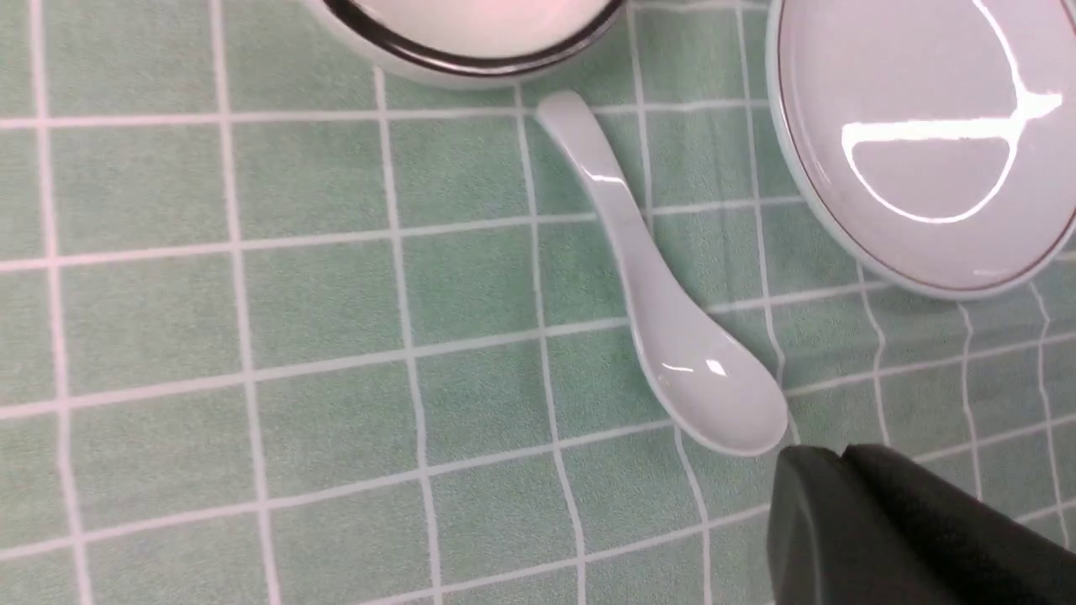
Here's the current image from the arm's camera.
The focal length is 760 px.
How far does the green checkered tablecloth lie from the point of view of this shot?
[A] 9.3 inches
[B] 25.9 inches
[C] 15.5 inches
A
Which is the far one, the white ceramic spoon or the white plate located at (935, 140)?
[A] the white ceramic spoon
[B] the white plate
B
